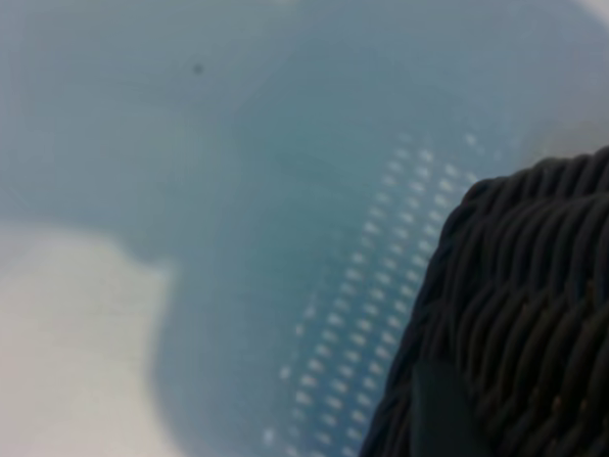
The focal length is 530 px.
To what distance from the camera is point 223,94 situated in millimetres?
191

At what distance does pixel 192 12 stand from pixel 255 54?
26mm

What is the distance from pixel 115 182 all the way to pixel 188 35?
5.8 centimetres

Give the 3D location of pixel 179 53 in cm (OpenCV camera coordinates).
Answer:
(-4.4, -6.1, 18.5)

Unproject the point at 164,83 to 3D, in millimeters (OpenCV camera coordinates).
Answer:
(-49, -51, 184)

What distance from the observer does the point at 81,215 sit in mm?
181

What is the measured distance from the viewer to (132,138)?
0.183m

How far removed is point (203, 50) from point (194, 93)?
0.016 metres

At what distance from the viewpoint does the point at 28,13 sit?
0.562 ft

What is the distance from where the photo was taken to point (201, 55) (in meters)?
0.187

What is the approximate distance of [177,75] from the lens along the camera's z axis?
0.185 metres

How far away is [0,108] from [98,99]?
30 millimetres

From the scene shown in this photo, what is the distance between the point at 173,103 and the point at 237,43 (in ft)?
0.106

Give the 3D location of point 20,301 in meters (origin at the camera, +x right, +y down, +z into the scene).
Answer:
(-0.095, 0.024, 0.178)

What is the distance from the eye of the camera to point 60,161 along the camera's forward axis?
17.7 cm

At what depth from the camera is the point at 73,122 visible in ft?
0.582

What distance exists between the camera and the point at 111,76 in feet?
0.588

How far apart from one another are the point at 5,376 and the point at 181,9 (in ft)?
0.454
